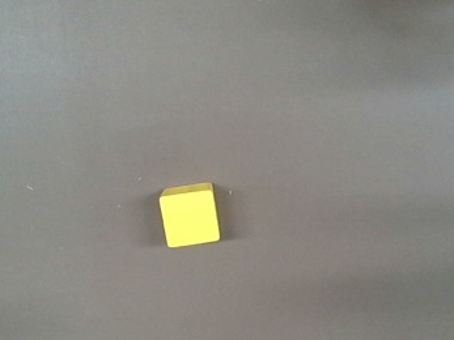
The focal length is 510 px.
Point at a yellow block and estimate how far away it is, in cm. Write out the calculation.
Pixel: (187, 205)
Edges: (185, 185), (193, 243)
Size in the image = sqrt((193 - 185)**2 + (243 - 185)**2) = 59 px
Real size ~ 5.5 cm
Distance = focal length * real size / size in the image = 510 * 5.5 / 59 = 47.5 cm
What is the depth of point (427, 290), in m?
0.54
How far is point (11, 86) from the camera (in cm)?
48.3
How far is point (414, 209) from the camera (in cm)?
51.9
